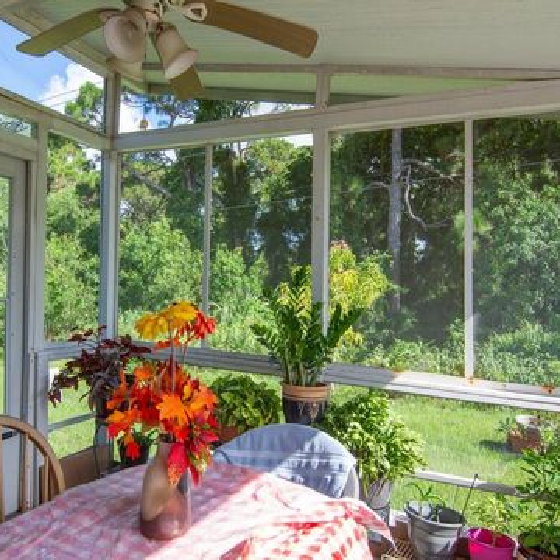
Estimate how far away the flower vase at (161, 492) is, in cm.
127.7
